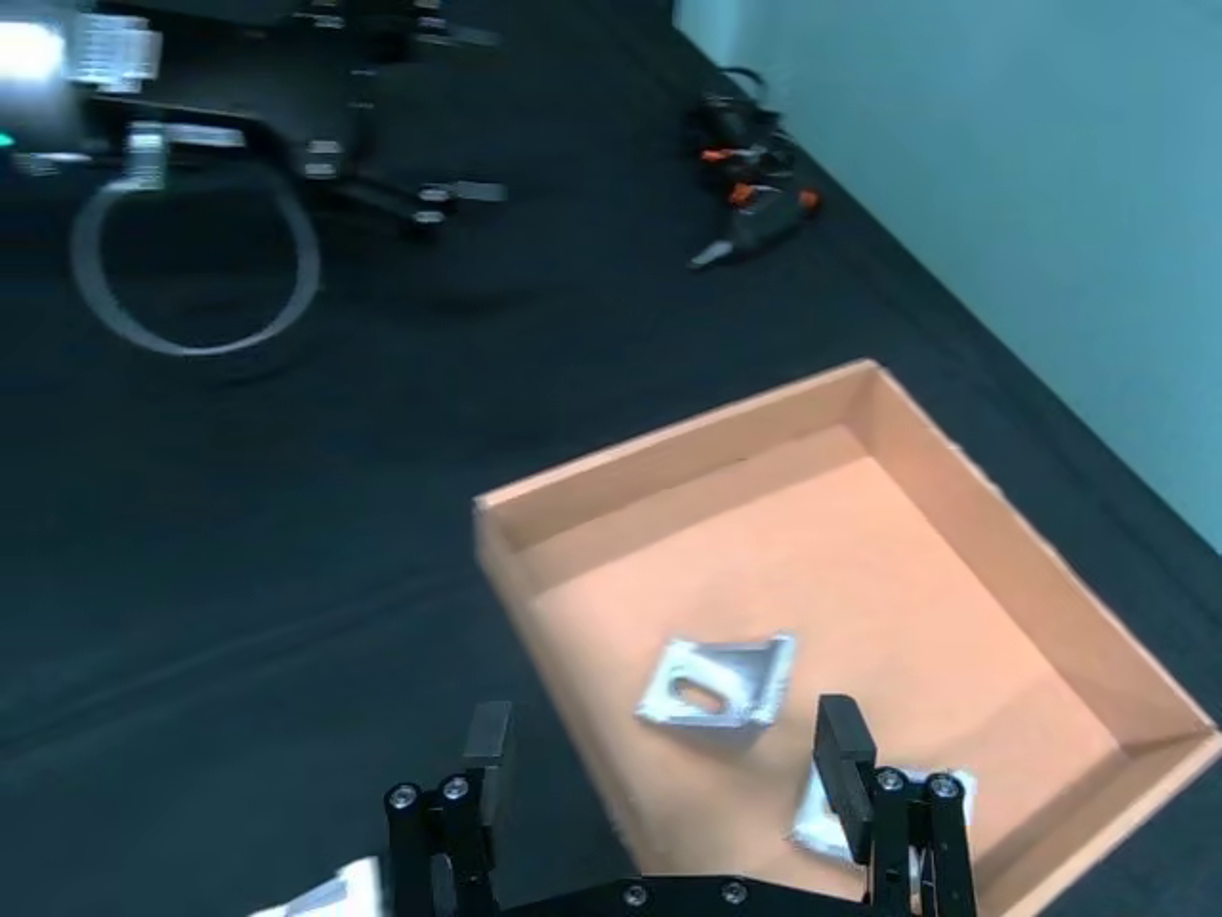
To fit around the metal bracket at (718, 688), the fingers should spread 3 cm.
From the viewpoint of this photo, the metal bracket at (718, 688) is 29 cm away.
